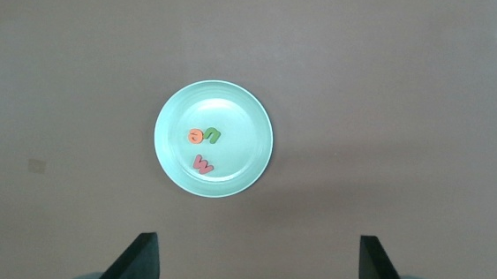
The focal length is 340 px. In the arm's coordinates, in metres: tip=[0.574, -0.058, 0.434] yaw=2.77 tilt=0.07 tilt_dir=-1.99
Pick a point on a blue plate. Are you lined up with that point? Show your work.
Blue plate: at (213, 127)
Going straight down, the gripper lands at: (275, 142)
Gap right in the image ≈ -0.107 m
Gap up in the image ≈ 0.027 m
Image right, in the arm's axes = (cos(yaw), sin(yaw)) = (cos(2.77), sin(2.77)) = (-0.932, 0.363)
Image up, in the arm's axes = (-sin(yaw), cos(yaw)) = (-0.363, -0.932)
Move = gap right × image right + gap up × image up = -0.107 × (-0.932, 0.363) + 0.027 × (-0.363, -0.932) = (0.090, -0.064) m
Goal = tip + move = (0.574, -0.058) + (0.090, -0.064) = (0.664, -0.122) m
Length of the move = √(0.090² + (-0.064)²) = 0.110 m
Lined up (within 0.02 m)? 0.110 ≥ 0.02, so no
